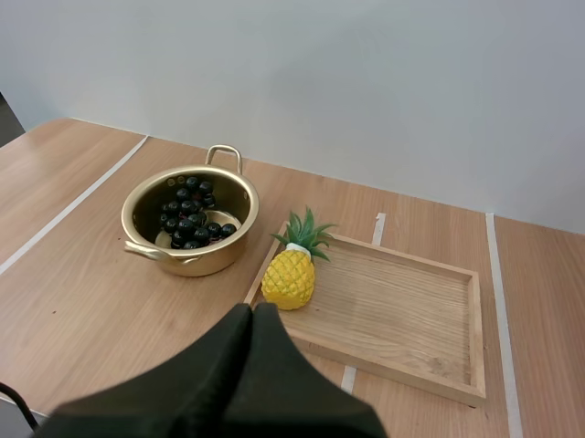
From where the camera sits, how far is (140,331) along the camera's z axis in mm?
393

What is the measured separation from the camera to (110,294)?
42.5 centimetres

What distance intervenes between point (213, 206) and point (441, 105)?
1.114 ft

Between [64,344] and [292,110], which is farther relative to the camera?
[292,110]

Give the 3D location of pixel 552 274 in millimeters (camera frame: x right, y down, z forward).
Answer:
(345, 71, 474)

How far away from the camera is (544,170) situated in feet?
1.58

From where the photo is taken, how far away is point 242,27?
0.47 metres

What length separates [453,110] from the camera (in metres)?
0.47

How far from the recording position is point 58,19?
0.55 meters

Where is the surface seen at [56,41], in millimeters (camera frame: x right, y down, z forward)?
(-397, -299, 579)

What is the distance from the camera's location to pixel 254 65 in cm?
50.6

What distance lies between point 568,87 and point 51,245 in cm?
67.8

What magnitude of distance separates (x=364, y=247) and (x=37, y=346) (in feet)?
1.28

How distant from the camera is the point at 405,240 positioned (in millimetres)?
507

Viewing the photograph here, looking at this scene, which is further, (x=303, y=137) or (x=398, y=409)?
(x=303, y=137)

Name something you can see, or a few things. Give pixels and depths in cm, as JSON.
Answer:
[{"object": "wooden tray", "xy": [411, 302], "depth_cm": 42.5}, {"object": "pineapple", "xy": [290, 275], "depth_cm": 37.8}]

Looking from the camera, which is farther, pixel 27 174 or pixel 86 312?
pixel 27 174

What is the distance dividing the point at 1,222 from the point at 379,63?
0.57m
